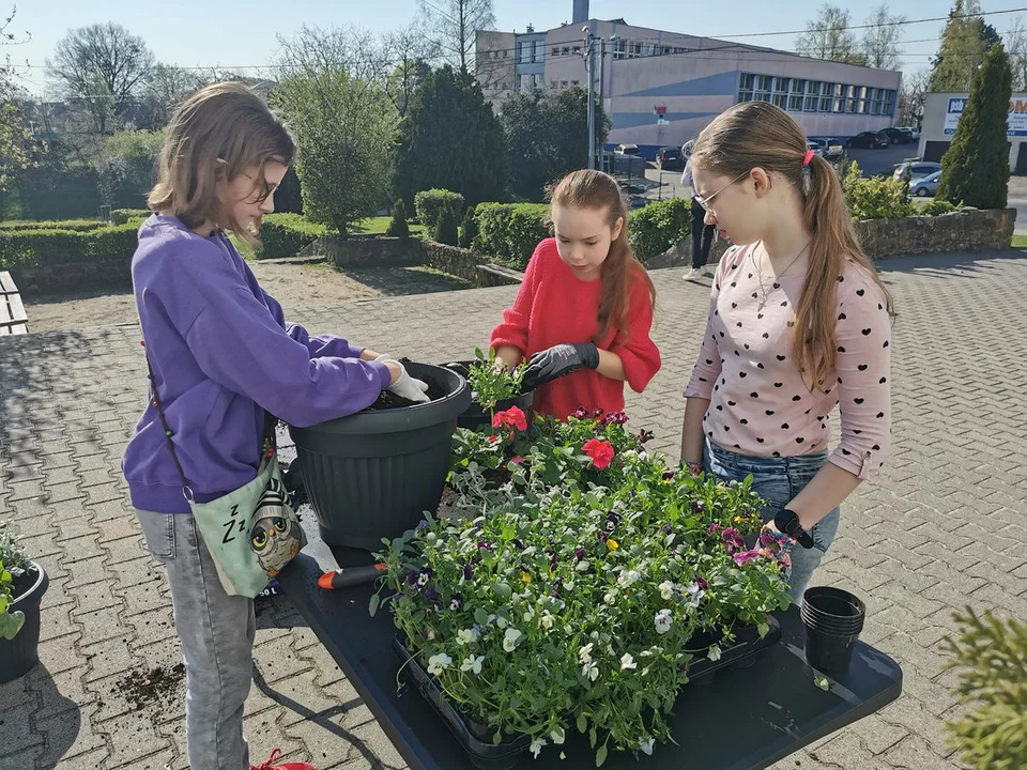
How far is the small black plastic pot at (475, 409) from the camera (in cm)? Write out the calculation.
Endpoints: (440, 365), (531, 419)
Real span ≈ 29.4 cm
Apparent span = √((531 − 440)² + (419 − 365)²) = 106 px
Focal length ≈ 730 px
Distance = focal length × real span / apparent span = 730 × 29.4 / 106 = 202.5 cm
